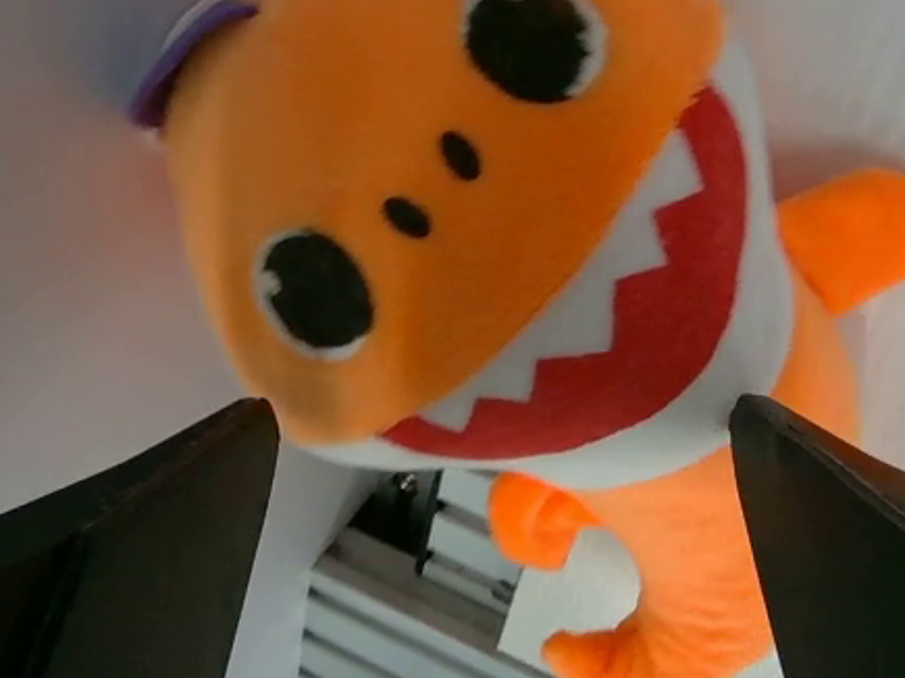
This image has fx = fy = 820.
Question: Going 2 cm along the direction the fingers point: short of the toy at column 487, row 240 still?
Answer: No.

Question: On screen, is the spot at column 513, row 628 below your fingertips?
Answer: Yes.

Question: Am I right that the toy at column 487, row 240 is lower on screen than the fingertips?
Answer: No.

